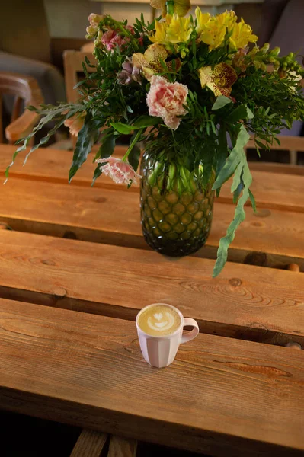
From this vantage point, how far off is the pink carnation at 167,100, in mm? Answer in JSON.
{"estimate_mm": 1042}
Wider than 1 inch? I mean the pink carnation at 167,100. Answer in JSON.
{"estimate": true}
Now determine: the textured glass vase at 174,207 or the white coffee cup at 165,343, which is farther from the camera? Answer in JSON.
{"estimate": "textured glass vase"}
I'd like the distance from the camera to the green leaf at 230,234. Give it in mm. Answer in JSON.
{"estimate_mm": 1054}
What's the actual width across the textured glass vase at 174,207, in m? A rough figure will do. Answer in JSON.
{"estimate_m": 0.15}
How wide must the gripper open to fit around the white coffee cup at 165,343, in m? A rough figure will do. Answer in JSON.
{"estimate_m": 0.10}
